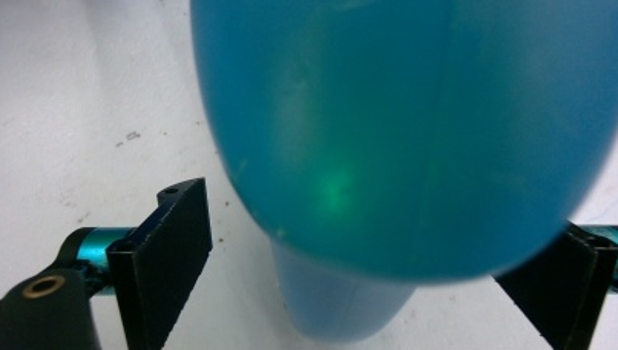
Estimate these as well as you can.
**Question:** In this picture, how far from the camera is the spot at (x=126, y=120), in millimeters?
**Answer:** 220 millimeters, roughly.

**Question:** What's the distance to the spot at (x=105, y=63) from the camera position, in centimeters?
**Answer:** 24.6 centimeters from the camera.

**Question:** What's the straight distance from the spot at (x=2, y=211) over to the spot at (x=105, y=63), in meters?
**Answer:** About 0.121 meters apart.

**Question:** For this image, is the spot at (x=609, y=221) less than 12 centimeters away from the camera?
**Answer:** Nope

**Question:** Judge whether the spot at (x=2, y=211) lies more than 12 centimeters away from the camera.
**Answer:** Yep

